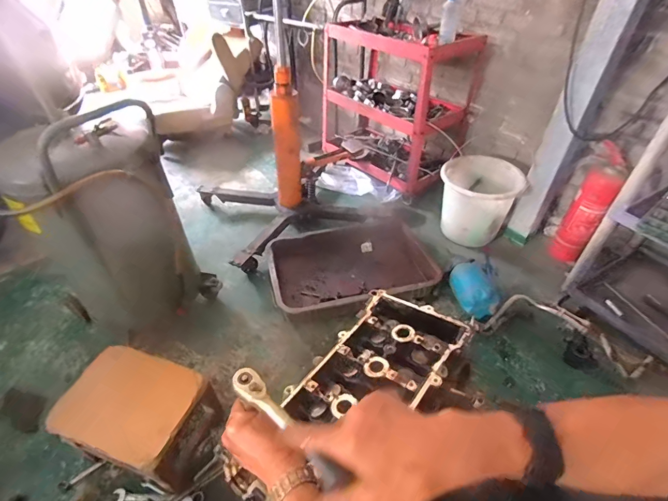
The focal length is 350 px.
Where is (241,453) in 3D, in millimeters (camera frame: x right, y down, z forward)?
(-106, 233, 406)

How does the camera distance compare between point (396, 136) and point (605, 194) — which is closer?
point (605, 194)

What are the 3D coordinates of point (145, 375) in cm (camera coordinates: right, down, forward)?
(-47.1, 31.1, 88.3)

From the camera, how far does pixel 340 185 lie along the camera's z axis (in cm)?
187.8

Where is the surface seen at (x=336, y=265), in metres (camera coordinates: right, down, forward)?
(0.011, 0.065, 1.515)

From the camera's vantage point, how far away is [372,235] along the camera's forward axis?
63.94 inches

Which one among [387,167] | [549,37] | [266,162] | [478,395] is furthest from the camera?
[266,162]

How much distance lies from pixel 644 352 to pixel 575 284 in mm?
270

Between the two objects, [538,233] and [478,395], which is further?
[538,233]

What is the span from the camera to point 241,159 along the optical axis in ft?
7.82

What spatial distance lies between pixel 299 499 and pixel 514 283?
53.67 inches

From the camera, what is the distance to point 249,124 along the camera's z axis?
2362 millimetres

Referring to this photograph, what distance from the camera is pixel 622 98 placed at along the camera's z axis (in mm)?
1235

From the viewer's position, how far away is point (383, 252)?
159.7 cm

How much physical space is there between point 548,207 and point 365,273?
2.947 feet

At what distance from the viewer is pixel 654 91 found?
1148 millimetres

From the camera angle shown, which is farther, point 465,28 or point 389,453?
point 465,28

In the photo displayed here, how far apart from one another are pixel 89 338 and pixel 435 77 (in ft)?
6.20

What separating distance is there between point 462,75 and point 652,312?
1.26 metres

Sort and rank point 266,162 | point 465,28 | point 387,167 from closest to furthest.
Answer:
point 465,28
point 387,167
point 266,162

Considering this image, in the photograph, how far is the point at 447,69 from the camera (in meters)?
1.72

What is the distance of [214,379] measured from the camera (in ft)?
3.72

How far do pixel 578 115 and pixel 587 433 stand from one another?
1245mm
